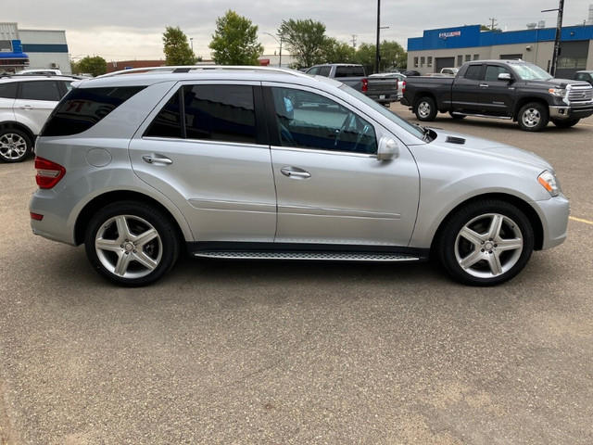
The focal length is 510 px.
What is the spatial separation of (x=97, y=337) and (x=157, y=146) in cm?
151

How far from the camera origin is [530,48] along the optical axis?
61406 millimetres

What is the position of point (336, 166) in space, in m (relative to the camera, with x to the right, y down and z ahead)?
(0.31, -0.44, 3.93)

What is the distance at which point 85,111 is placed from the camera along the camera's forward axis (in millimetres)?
4137

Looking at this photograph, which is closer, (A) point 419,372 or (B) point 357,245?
(A) point 419,372

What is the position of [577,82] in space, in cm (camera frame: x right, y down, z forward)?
(769, -384, 1383)

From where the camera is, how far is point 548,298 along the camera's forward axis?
3.97 m

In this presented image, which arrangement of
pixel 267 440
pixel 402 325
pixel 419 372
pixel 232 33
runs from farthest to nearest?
pixel 232 33, pixel 402 325, pixel 419 372, pixel 267 440

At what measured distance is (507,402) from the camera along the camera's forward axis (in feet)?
8.98

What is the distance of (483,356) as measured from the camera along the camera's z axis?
3.18 meters

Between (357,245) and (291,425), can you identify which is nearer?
(291,425)

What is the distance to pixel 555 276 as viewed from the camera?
14.4 feet

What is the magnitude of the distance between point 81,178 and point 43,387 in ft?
5.71

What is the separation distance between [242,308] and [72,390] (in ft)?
4.45

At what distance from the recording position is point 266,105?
4.05 metres

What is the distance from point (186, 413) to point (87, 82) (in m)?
2.89

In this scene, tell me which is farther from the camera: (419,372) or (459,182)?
(459,182)

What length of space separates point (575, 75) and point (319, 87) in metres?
24.9

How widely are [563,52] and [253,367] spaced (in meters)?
67.5

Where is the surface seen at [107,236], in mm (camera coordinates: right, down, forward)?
(-1565, 119, 4176)

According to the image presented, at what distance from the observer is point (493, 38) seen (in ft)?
223

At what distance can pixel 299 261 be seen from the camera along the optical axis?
15.8 feet

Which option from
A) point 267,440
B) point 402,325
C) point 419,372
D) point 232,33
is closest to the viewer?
point 267,440
